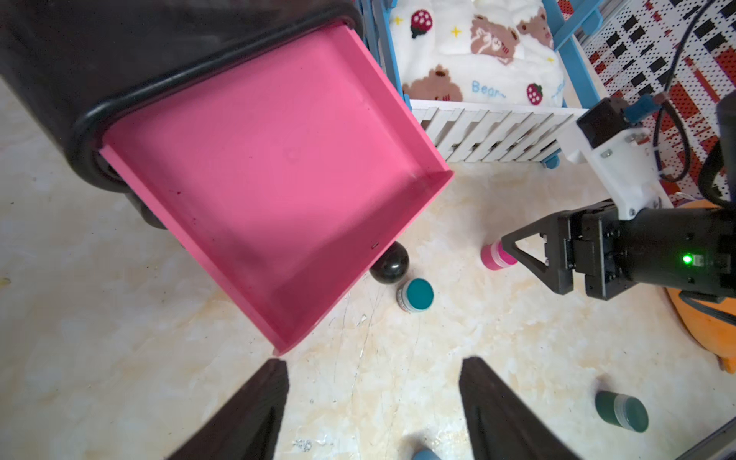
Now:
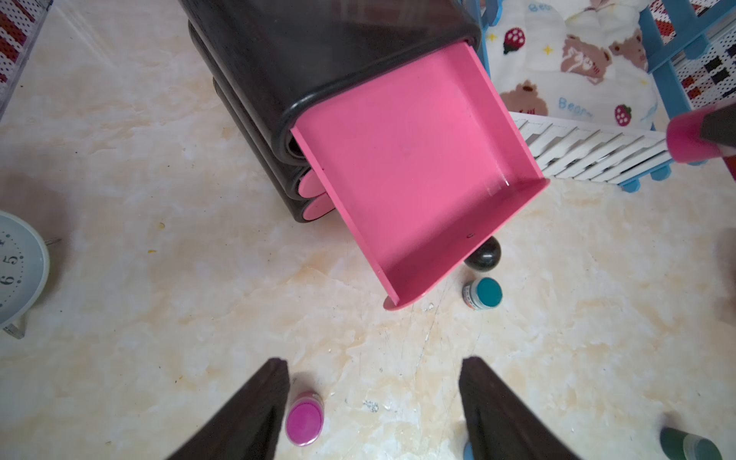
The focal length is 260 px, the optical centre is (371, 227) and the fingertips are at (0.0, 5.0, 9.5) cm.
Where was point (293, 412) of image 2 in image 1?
out of view
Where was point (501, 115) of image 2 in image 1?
[396, 105]
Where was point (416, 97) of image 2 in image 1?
[300, 94]
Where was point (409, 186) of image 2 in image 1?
[300, 198]
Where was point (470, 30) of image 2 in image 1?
[344, 11]
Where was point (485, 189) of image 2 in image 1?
[394, 188]
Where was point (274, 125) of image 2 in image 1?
[68, 148]
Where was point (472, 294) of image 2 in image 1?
[403, 299]
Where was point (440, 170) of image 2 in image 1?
[337, 173]
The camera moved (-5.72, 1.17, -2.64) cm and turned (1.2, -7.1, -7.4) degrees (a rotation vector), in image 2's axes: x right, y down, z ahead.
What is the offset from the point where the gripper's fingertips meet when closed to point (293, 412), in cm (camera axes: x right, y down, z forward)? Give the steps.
Match in image 1: out of view, so can't triangulate
Depth ~ 22.8 cm
Right of the camera ~ -6.9 cm
Down from the camera ~ 15.3 cm
From the fingertips = (right, down, depth) - fingertips = (-6.9, 15.3, 22.8) - (0.0, 5.0, 9.5) = (-6.9, 10.3, 13.3) cm
Would closing now pinch that exact spot? no
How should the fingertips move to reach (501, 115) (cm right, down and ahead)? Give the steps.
Match in image 1: (396, 105)
Lens distortion: small
With the camera's turn undone = (396, 105) rotated by (-1.2, 7.1, 7.4) degrees = (444, 115)
Shift in x = 444 - 501 = -57 px
Pixels from centre = 444 - 371 = 73 px
Depth = (focal length * move right - pixels from centre * move ahead) / shift = (260 * (-5.72) - 73 * (-2.64)) / (-57) = (-1487.2 - (-192.72)) / (-57) = -1294.48 / (-57) = 22.7 cm
Right of the camera ~ 11.3 cm
Down from the camera ~ -9.2 cm
From the fingertips = (right, down, depth) - fingertips = (11.3, -9.2, 22.7) - (0.0, 5.0, 9.5) = (11.3, -14.2, 13.2) cm
Would closing now pinch that exact spot? no
